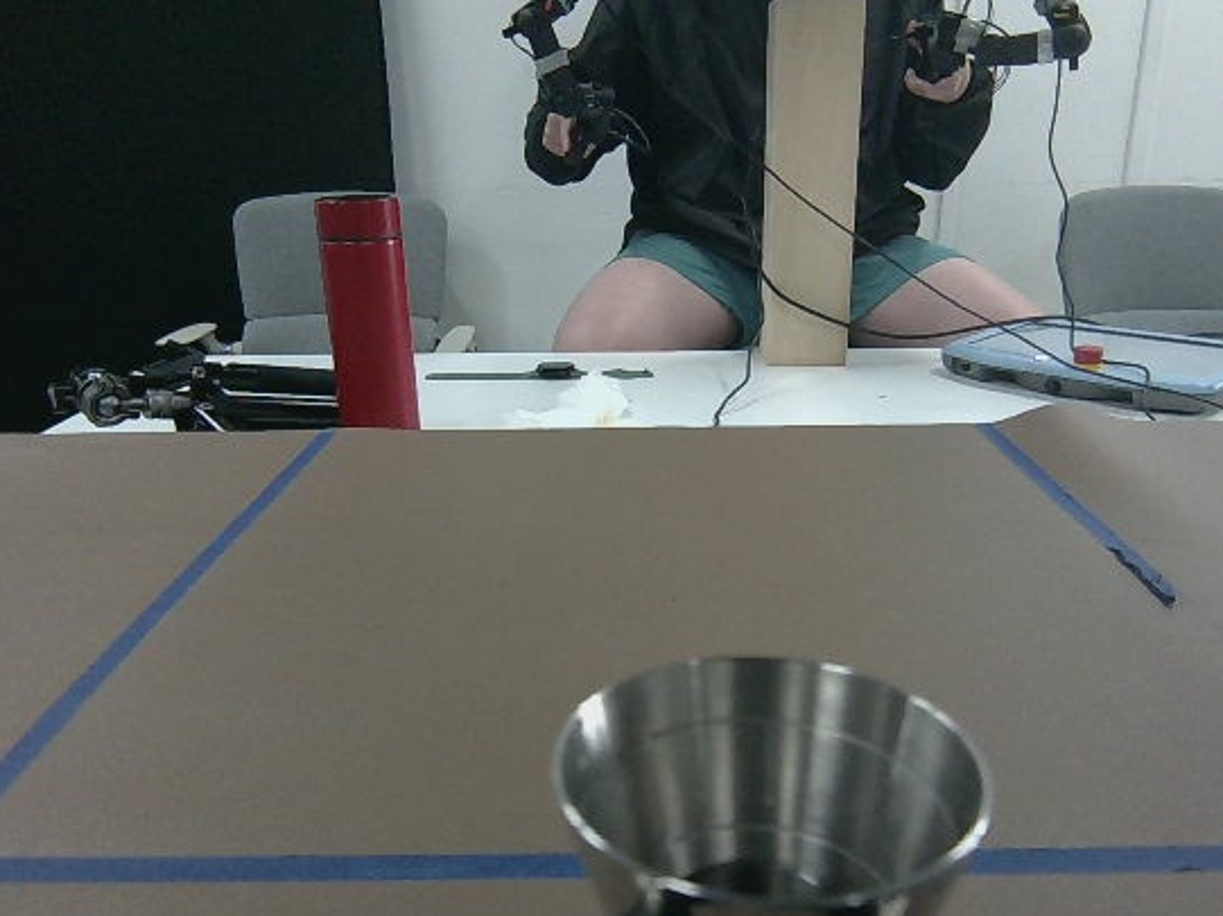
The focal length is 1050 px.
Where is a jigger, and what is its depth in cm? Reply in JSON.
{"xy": [778, 815], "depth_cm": 19.1}
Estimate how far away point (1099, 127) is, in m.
2.394
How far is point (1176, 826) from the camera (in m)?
0.290
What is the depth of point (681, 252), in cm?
146.6
